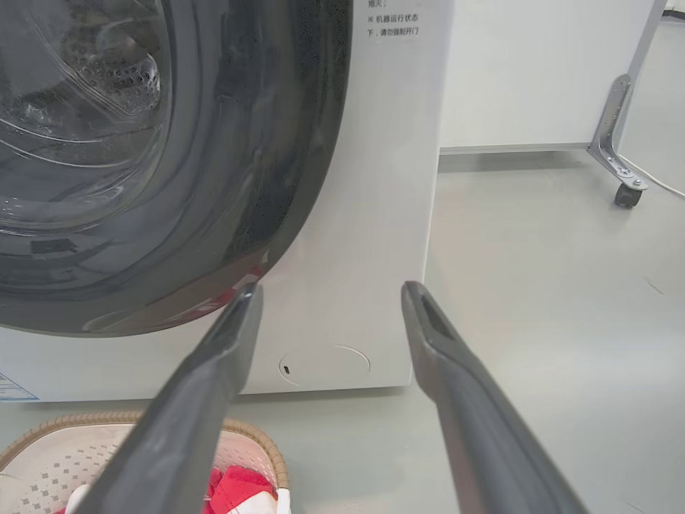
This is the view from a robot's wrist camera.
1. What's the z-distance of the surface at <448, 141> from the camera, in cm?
Maybe 92.6 centimeters.
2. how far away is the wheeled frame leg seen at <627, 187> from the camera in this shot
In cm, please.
79.7 centimeters.
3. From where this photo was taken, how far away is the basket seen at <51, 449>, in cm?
Roughly 35.3 centimeters.
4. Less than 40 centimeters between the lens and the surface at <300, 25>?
Yes
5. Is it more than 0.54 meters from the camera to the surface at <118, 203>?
No
